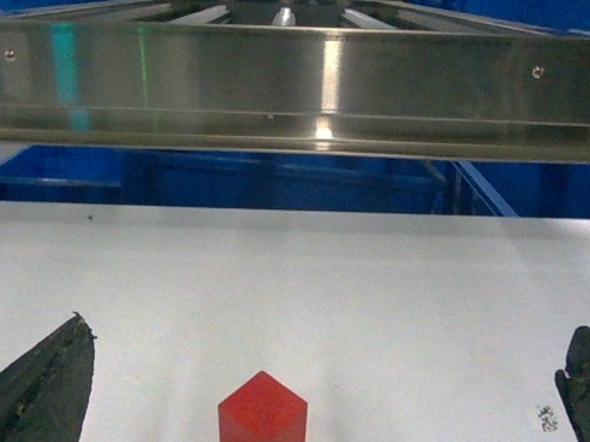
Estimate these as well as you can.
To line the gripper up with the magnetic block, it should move 2 centimeters left and 17 centimeters down.
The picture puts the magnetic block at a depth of 29 centimeters.
